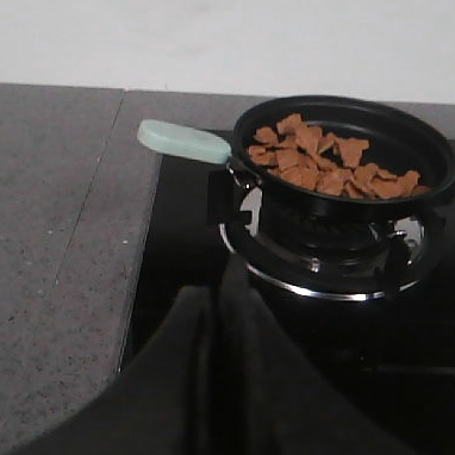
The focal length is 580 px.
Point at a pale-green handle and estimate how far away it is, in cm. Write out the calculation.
Position in the image: (167, 138)
Endpoints: (138, 132), (230, 152)
Apparent span = sqrt((230 - 138)**2 + (152 - 132)**2) = 94 px
Real span ~ 6.3 cm
Distance = focal length * real span / apparent span = 580 * 6.3 / 94 = 38.9 cm
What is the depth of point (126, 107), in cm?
66.9
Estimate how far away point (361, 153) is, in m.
0.455
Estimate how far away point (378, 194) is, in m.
0.410
